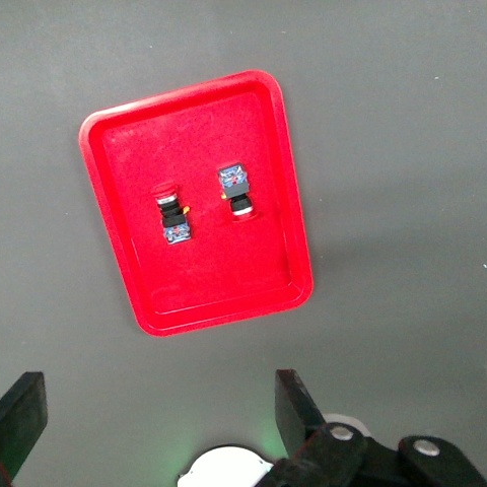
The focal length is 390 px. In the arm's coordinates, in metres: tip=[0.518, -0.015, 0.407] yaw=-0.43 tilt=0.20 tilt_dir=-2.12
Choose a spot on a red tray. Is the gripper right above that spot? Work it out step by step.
Red tray: pixel (240, 269)
Spot straight below the gripper: (185, 213)
Offset right in the picture ~ 0.081 m
Offset up in the picture ~ -0.092 m
Picture right, in the arm's axes = (cos(yaw), sin(yaw)) = (cos(-0.43), sin(-0.43)) = (0.909, -0.417)
Picture up, in the arm's axes = (-sin(yaw), cos(yaw)) = (0.417, 0.909)
Move = offset right * picture right + offset up * picture up = 0.081 * (0.909, -0.417) + (-0.092) * (0.417, 0.909) = (0.035, -0.117) m
Goal = tip + move = (0.518, -0.015) + (0.035, -0.117) = (0.553, -0.132) m
Length of the move = sqrt(0.035**2 + (-0.117)**2) = 0.122 m
Lined up (within 0.02 m)? 0.122 >= 0.02, so no
